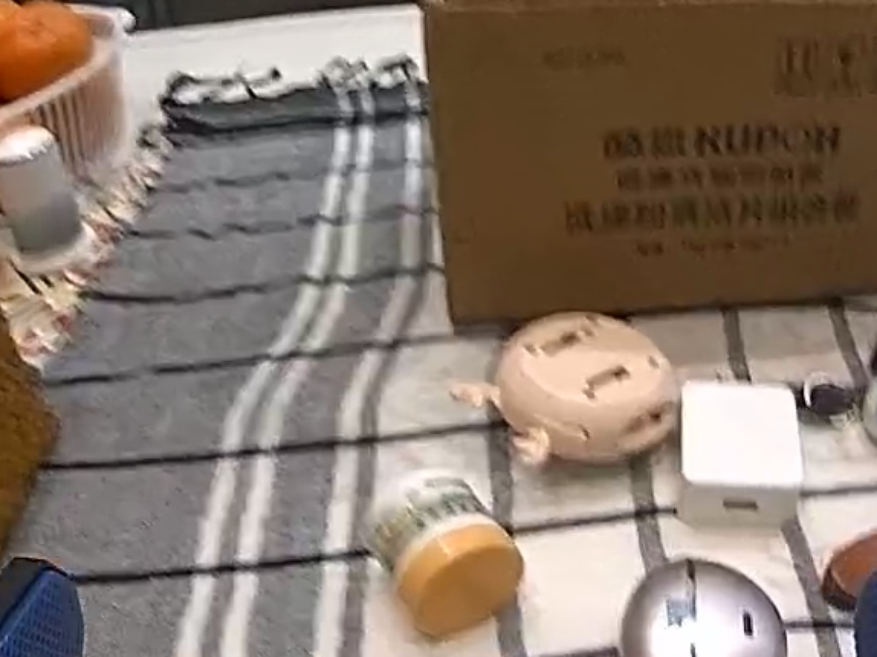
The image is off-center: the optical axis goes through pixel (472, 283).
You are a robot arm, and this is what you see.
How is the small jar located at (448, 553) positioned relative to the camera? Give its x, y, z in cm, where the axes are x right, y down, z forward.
-0.6, 7.6, 27.5
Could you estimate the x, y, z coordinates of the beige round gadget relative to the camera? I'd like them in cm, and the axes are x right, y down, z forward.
4.2, 3.2, 33.8
